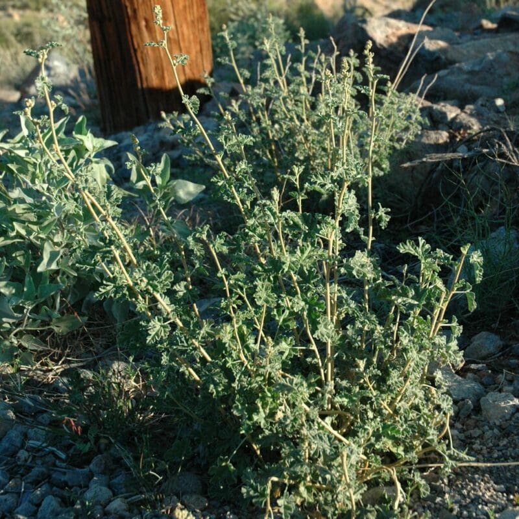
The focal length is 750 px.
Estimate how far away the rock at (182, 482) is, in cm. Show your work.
Endpoints: (162, 487), (201, 484)
Physical span ≈ 13.4 cm
Span in pixels = √((201 − 162)² + (487 − 484)²) = 39 px
Distance = focal length × physical span ÷ span in pixels = 750 × 13.4 ÷ 39 = 257.7 cm
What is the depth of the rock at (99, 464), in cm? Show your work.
Endpoints: (99, 454), (99, 474)
Physical span ≈ 7.4 cm
Span in pixels = 474 − 454 = 20 px
Distance = focal length × physical span ÷ span in pixels = 750 × 7.4 ÷ 20 = 277.5 cm
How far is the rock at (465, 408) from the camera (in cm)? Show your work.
Endpoints: (465, 399), (465, 418)
Physical span ≈ 7.2 cm
Span in pixels = 418 − 399 = 19 px
Distance = focal length × physical span ÷ span in pixels = 750 × 7.2 ÷ 19 = 284.2 cm
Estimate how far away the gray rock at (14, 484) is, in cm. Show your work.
Endpoints: (4, 486), (22, 486)
Physical span ≈ 6.6 cm
Span in pixels = 22 − 4 = 18 px
Distance = focal length × physical span ÷ span in pixels = 750 × 6.6 ÷ 18 = 275.0 cm
